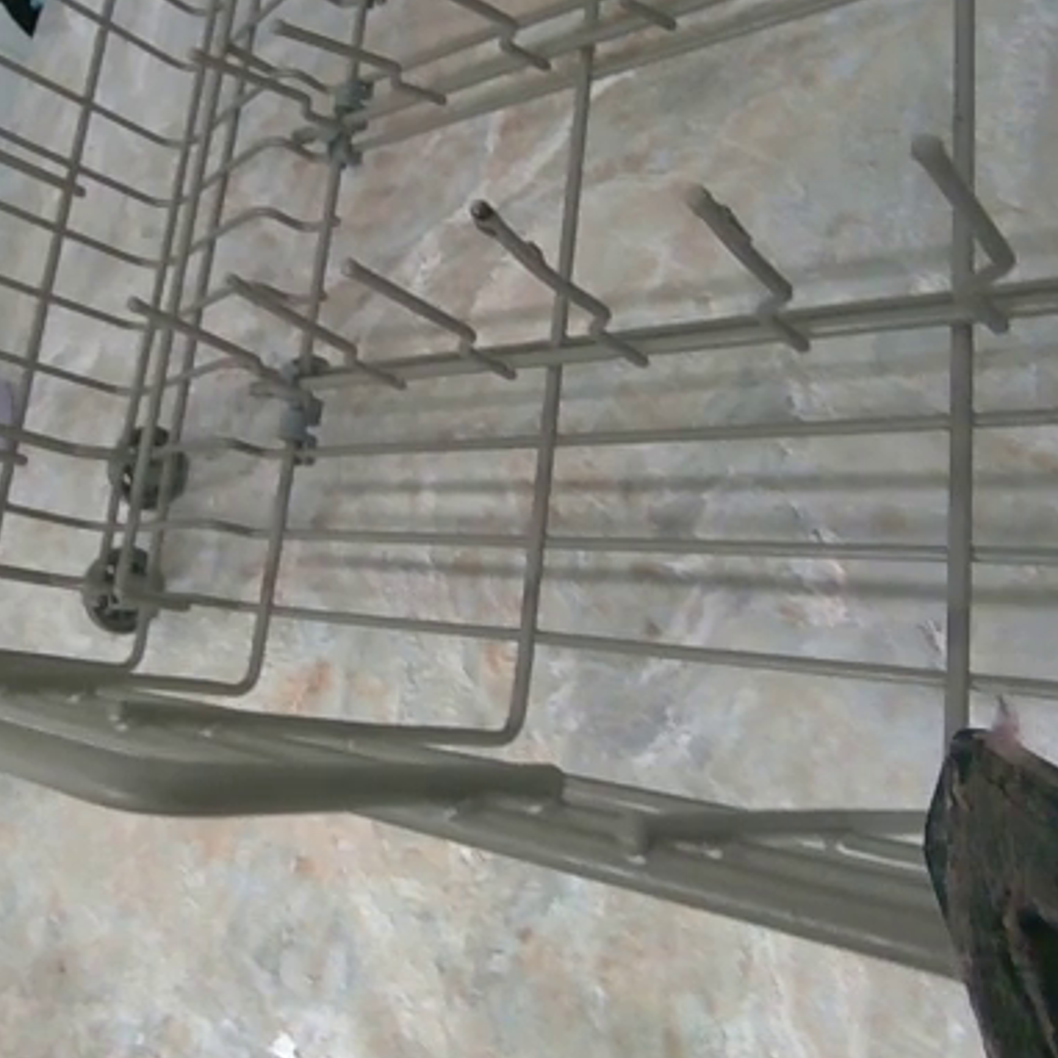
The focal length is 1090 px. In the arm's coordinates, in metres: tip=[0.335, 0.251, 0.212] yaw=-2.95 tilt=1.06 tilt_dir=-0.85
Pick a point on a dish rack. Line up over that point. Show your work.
Dish rack: pixel (688, 851)
Spot straight below the gripper: (696, 810)
Gap right in the picture ≈ -0.001 m
Gap up in the picture ≈ -0.005 m
Picture right, in the arm's axes = (cos(yaw), sin(yaw)) = (cos(-2.95), sin(-2.95)) = (-0.982, -0.190)
Picture up, in the arm's axes = (-sin(yaw), cos(yaw)) = (0.190, -0.982)
Move = gap right × picture right + gap up × picture up = -0.001 × (-0.982, -0.190) + (-0.005) × (0.190, -0.982) = (0.000, 0.005) m
Goal = tip + move = (0.335, 0.251) + (0.000, 0.005) = (0.335, 0.256) m
Length of the move = √(0.000² + 0.005²) = 0.005 m
Lined up to begin with (within 0.02 m)? 0.005 < 0.02, so yes
